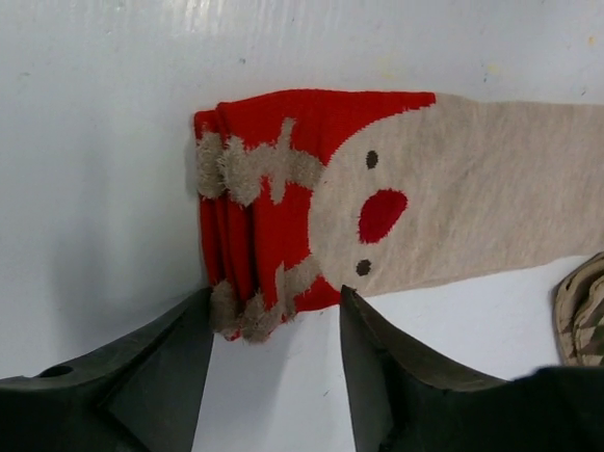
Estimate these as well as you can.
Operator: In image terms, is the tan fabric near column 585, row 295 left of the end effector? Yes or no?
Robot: no
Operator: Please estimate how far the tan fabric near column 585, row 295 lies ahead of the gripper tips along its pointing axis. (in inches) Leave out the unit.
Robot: 2.1
